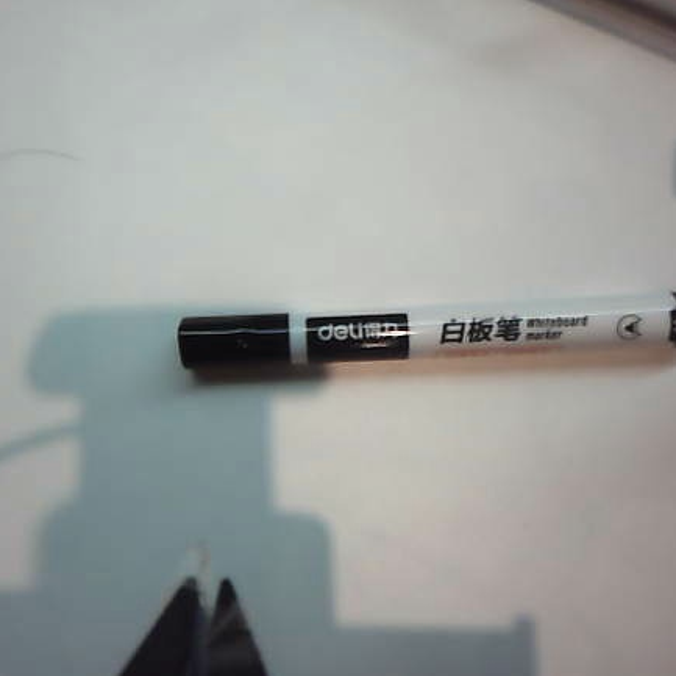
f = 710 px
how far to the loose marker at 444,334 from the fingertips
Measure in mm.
117
